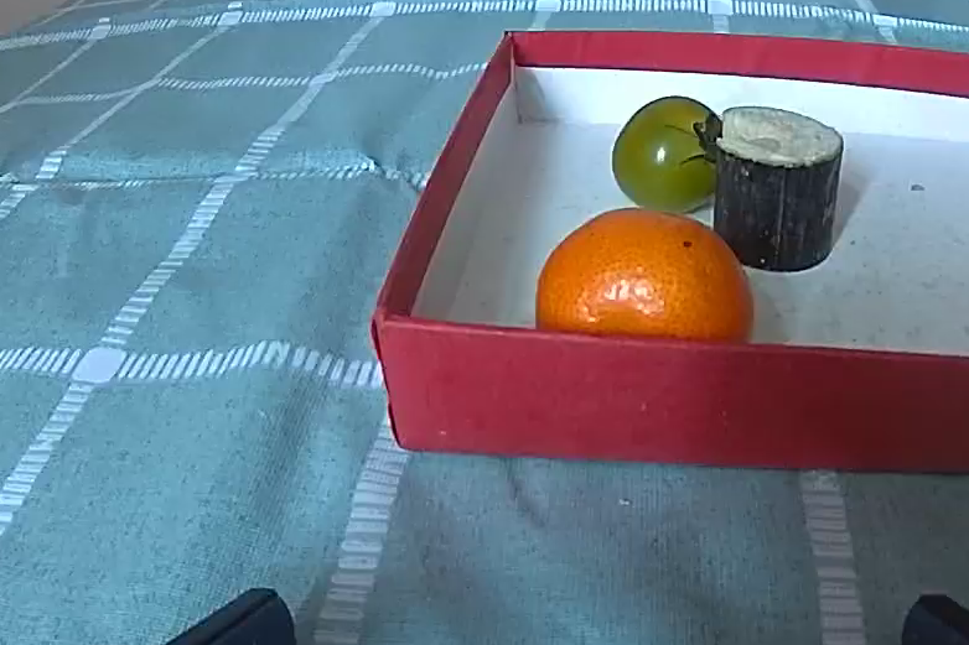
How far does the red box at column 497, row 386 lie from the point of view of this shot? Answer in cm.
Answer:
I'd estimate 17.2 centimeters.
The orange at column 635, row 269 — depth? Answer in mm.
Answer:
171 millimeters, roughly.
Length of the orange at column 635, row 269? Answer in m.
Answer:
Around 0.039 meters, longest side.
